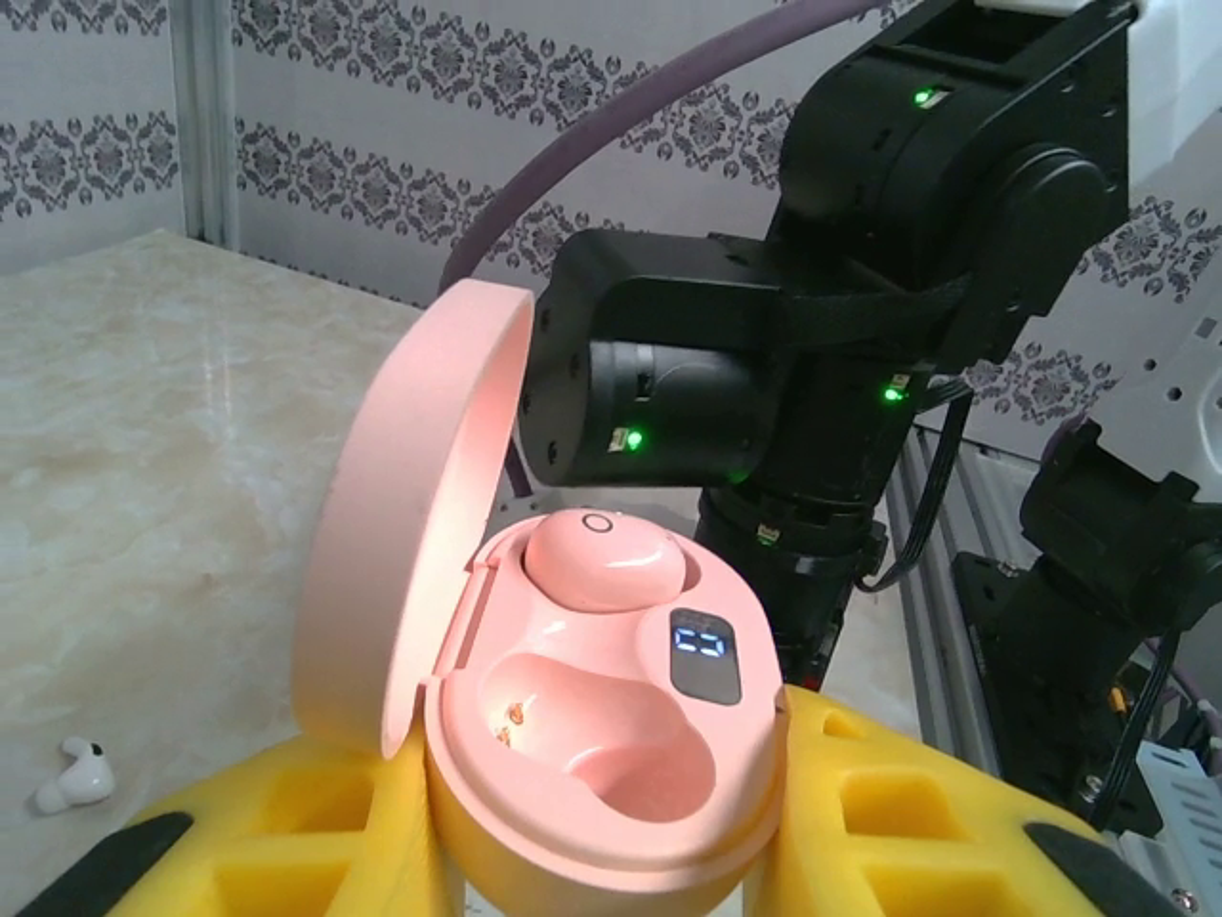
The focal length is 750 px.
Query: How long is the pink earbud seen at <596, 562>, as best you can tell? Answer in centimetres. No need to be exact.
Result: Approx. 2 cm.
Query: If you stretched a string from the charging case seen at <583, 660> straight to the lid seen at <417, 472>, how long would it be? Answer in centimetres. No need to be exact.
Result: Approx. 4 cm.
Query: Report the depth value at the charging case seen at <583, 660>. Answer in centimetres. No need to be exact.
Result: Approx. 8 cm.
